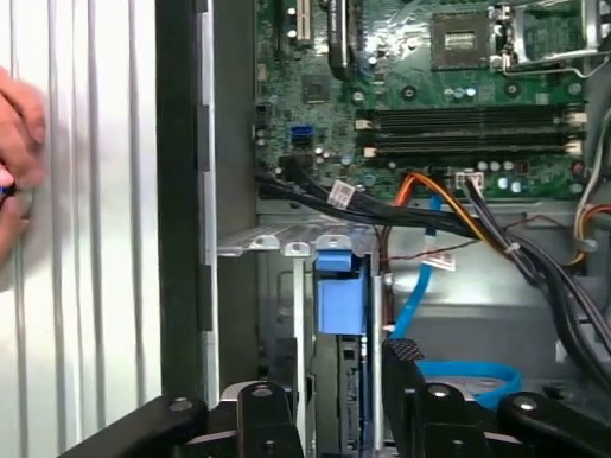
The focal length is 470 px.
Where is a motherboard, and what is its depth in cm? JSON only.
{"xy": [405, 59], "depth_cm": 35.9}
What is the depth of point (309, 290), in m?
0.24
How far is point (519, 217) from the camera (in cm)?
35.7
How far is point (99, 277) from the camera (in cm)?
42.4
